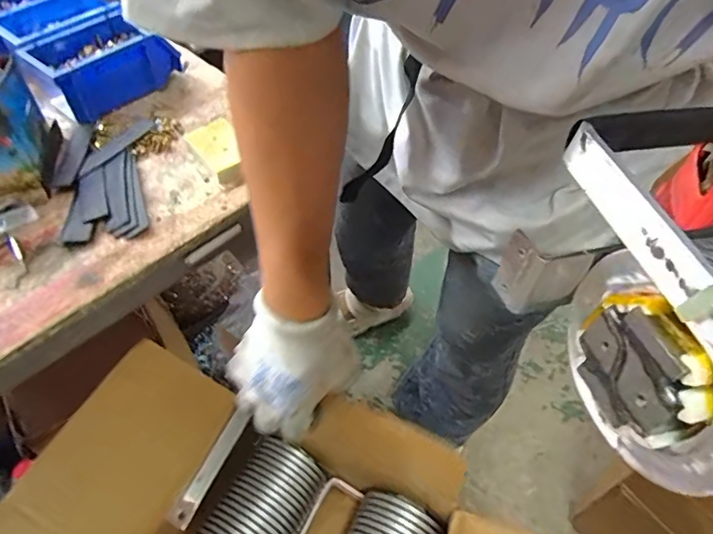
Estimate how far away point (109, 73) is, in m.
0.58
